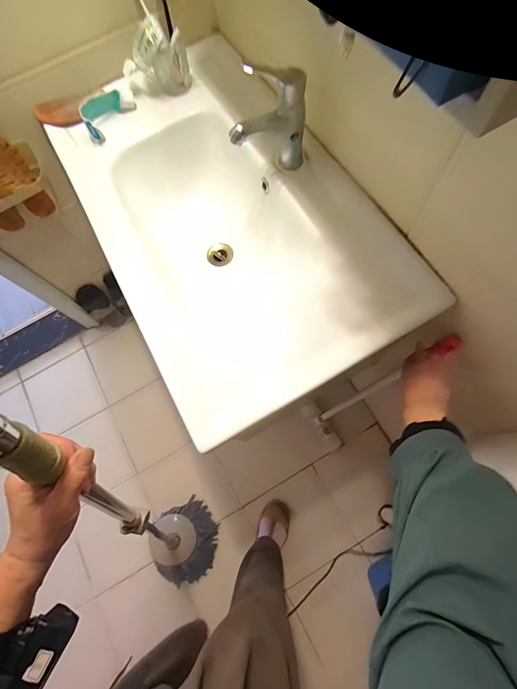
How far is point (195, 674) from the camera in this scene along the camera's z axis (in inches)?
19.36

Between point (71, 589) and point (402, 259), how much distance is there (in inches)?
55.20

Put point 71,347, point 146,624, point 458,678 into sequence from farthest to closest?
point 71,347 → point 146,624 → point 458,678

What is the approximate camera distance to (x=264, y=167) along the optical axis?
0.645 meters

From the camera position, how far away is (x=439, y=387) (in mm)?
507

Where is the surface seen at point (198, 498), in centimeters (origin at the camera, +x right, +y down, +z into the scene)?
(-21.9, 56.8, 119.1)

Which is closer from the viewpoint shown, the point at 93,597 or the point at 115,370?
the point at 93,597

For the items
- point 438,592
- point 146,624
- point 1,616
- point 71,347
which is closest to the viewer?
point 438,592

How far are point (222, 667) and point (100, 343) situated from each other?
48.81 inches

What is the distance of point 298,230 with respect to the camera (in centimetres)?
64.0

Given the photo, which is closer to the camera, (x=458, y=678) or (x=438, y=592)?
(x=458, y=678)

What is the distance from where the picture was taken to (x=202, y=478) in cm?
121.1

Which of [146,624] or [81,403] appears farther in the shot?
[81,403]

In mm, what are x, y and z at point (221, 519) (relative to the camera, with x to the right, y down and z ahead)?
(-136, 636, 1174)

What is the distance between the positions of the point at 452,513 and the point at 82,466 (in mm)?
341

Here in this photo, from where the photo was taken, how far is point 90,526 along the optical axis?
114.1 cm

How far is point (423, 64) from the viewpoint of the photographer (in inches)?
8.42

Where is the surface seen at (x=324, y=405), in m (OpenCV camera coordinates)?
(0.242, 0.226, 1.191)

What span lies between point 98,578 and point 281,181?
1.353 metres

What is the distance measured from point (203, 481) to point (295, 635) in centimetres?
56.6

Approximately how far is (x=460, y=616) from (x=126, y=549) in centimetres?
124.1

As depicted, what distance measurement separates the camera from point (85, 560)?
1113 millimetres

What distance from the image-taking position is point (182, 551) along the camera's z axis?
1.099 meters
